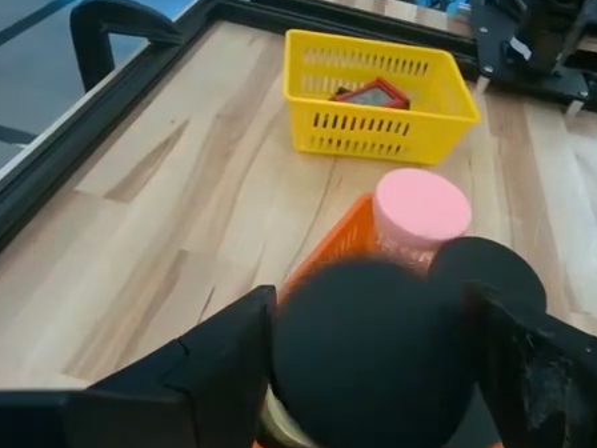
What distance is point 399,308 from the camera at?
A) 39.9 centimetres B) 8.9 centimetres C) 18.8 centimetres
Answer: B
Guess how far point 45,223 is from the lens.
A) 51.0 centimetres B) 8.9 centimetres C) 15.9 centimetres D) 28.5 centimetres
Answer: D
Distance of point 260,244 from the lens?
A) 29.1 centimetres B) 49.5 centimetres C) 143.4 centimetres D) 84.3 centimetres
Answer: A
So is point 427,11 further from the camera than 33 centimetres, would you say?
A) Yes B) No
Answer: A
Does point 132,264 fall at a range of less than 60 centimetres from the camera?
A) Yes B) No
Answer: A
